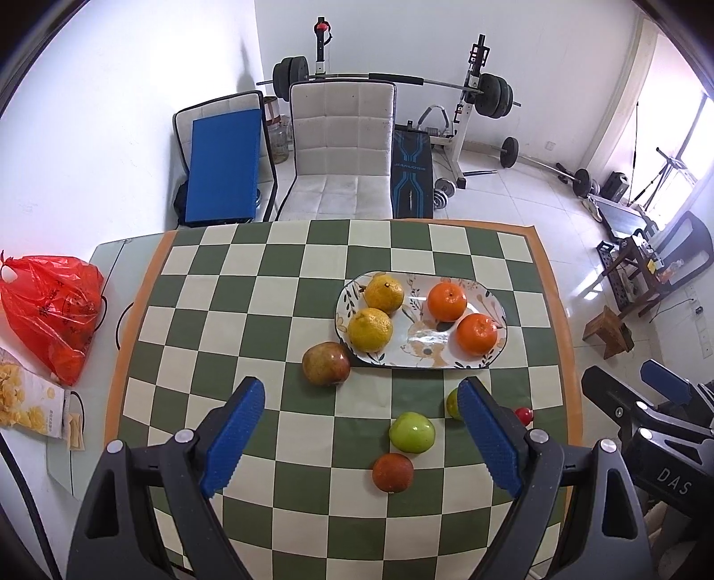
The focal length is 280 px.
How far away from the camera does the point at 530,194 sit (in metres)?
1.75

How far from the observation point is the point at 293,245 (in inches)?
19.55

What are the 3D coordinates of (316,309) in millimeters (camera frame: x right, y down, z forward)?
(-69, 10, 436)

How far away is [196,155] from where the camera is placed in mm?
794

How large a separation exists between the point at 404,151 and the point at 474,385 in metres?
1.79

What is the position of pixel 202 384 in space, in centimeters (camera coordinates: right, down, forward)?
(-24.9, 12.8, 36.9)

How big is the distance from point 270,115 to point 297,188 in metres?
1.01

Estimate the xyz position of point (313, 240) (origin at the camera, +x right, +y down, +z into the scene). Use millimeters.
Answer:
(-86, -119, 503)

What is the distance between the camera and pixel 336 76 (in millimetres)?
1276

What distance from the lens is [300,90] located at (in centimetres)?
75.6

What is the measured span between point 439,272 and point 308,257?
238 mm

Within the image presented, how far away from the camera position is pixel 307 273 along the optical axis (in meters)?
0.47

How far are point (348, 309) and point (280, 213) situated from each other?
0.68m

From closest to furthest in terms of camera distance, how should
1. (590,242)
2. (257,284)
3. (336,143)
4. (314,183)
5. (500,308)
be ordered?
(500,308)
(257,284)
(336,143)
(314,183)
(590,242)

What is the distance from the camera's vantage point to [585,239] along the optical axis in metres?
1.57

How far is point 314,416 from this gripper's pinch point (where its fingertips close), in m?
0.27

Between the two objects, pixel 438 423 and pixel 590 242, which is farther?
pixel 590 242

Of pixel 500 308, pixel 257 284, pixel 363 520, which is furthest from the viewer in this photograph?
pixel 257 284

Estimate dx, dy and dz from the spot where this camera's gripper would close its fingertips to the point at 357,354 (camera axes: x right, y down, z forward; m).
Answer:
(-0.003, 0.035, 0.243)

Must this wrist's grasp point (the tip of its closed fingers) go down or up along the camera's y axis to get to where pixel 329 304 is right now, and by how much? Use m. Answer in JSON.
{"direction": "up", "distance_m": 0.032}

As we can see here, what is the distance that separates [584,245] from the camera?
1537mm

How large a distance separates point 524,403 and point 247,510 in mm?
452

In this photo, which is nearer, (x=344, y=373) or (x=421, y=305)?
(x=344, y=373)

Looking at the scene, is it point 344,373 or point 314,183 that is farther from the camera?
point 314,183

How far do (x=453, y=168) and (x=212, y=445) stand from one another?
2141mm

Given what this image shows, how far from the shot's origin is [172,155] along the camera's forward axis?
2.662 ft

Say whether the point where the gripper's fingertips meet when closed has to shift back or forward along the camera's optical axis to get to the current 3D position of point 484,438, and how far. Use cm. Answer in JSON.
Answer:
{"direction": "back", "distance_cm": 4.7}
